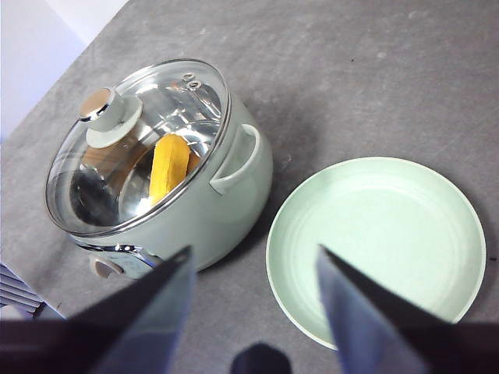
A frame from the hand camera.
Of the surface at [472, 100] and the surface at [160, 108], the surface at [160, 108] is higher.
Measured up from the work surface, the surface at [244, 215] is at 54mm.
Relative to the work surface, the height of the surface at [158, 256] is 90mm.
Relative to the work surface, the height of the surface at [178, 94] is 118mm.
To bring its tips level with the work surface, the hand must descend 235mm.
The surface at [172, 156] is 84mm above the work surface.
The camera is 349mm above the work surface.
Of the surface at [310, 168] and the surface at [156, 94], the surface at [156, 94] is higher.
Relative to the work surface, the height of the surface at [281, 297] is 19mm.
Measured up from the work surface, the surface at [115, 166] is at 83mm.
